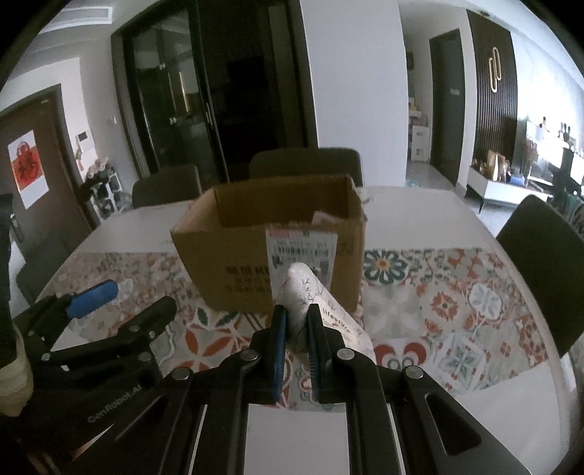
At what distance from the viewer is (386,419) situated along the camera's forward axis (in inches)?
1.69

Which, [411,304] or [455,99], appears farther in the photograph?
[455,99]

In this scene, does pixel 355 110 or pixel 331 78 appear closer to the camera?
pixel 331 78

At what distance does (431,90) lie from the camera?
220.4 cm

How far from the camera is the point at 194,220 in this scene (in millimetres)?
308

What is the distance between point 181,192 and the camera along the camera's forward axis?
2.499 ft

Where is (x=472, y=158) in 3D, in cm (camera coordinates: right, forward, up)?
(195.2, 175.2, 103.4)

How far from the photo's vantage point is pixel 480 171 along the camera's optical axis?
1.601 metres

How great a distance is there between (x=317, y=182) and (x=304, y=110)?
1.147 meters

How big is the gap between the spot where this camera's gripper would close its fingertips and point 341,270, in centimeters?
13.4

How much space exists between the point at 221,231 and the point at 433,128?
3.711 metres

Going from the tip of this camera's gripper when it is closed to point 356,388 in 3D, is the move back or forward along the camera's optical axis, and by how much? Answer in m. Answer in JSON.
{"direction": "back", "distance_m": 0.072}

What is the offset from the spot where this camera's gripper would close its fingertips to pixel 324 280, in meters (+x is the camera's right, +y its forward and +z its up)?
(0.033, 0.135, 0.003)

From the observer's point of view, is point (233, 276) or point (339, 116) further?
point (339, 116)

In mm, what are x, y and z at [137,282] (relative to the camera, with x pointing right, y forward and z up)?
(-360, 420, -70)

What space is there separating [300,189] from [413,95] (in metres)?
3.920

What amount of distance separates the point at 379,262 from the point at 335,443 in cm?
30.3

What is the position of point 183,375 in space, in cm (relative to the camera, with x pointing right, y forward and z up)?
(-3.8, 6.1, -4.2)

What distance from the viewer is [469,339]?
0.766 ft

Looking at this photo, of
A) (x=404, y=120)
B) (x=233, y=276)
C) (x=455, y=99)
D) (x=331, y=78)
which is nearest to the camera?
(x=233, y=276)

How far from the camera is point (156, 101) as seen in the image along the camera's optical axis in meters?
1.258

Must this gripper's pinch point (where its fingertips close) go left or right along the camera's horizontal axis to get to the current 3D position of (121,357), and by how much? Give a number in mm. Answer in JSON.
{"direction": "left", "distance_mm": 86}

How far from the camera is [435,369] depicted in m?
0.217

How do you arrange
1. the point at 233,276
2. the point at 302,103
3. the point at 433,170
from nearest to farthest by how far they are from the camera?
the point at 233,276
the point at 302,103
the point at 433,170

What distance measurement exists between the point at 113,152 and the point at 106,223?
1324 millimetres

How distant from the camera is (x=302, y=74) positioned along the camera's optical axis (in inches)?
40.57

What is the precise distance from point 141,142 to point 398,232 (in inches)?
81.81
